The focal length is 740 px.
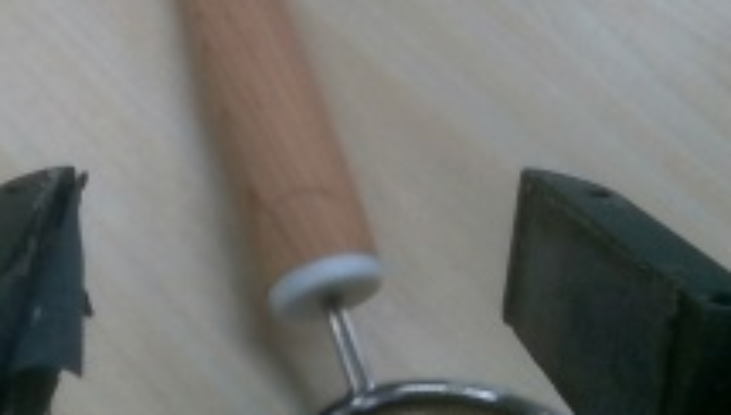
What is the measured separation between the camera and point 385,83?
0.179 metres

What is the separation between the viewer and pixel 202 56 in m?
0.159

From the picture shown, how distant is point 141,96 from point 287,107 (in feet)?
0.133

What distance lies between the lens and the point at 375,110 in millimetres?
175

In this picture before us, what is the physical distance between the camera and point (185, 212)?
15.3 centimetres

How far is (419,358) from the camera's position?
15.1 cm

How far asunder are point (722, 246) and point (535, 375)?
56 mm

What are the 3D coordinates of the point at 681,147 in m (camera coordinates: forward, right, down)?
(0.189, 0.072, -0.014)

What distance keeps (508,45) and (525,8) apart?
14mm

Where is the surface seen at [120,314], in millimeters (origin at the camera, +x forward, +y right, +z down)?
(141, -48, 21)

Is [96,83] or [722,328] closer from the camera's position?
[722,328]

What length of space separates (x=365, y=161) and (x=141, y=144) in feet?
0.165

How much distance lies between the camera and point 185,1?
16.9cm

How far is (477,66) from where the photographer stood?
18.7cm

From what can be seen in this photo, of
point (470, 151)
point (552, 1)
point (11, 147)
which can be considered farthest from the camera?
point (552, 1)

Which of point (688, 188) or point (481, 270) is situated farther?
point (688, 188)

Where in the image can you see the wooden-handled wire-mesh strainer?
[266,124]

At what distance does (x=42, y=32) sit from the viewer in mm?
165
